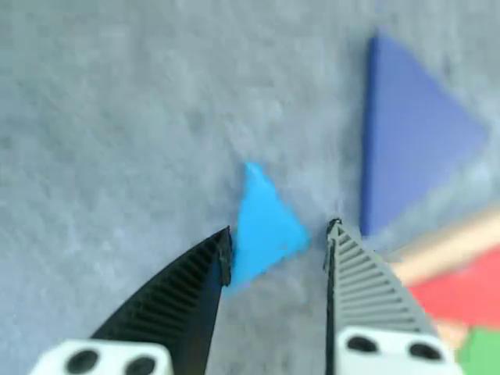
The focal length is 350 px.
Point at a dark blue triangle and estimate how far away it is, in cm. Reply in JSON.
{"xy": [414, 141], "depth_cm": 11.3}
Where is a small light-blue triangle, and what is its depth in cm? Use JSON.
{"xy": [262, 227], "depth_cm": 12.5}
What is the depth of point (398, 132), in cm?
11.2
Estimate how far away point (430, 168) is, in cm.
11.6
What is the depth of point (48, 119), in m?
0.118
